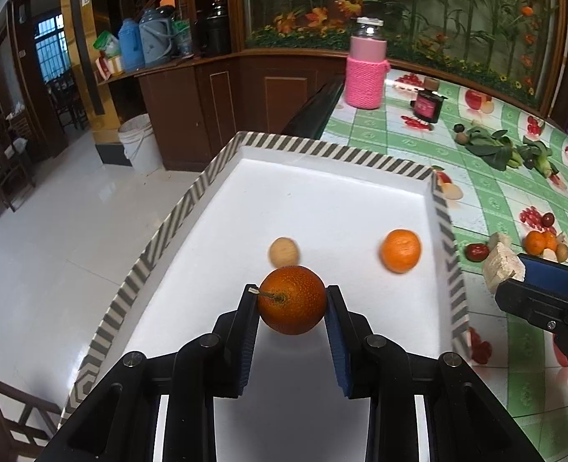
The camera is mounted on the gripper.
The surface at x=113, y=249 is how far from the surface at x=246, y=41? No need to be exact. 134 cm
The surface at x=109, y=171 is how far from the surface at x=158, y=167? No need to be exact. 54 cm
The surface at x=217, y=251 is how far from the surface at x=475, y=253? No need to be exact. 24 cm
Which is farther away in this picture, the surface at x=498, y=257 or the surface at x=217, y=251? The surface at x=217, y=251
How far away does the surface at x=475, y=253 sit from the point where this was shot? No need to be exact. 20 cm
